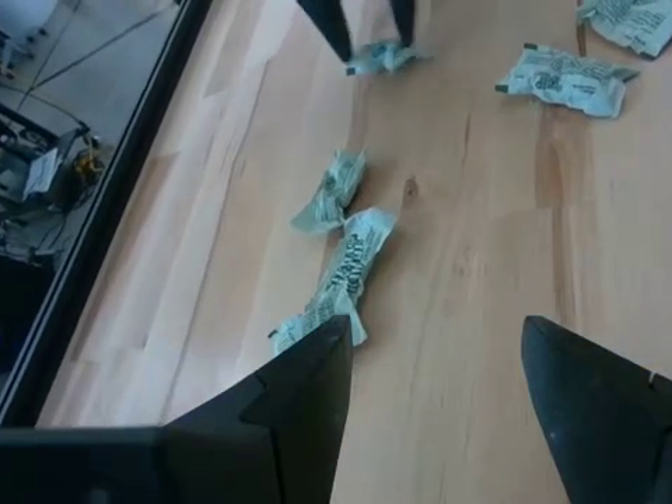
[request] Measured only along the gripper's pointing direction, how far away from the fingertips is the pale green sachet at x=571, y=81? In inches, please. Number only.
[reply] 4.2
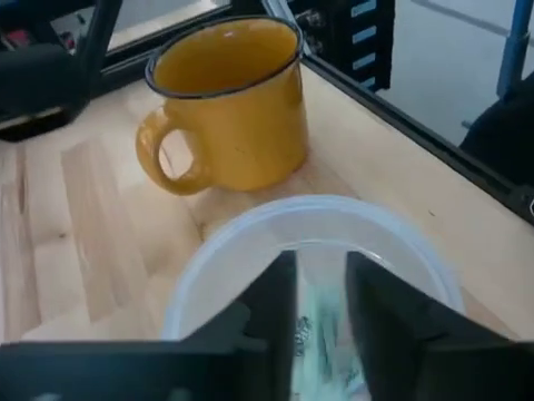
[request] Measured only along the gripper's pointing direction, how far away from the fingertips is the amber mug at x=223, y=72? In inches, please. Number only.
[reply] 8.2
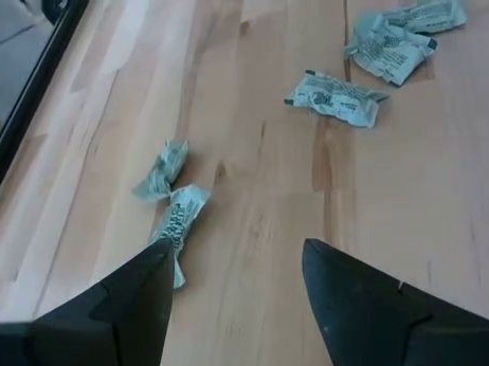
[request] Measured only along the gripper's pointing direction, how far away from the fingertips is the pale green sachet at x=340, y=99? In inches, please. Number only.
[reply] 4.3
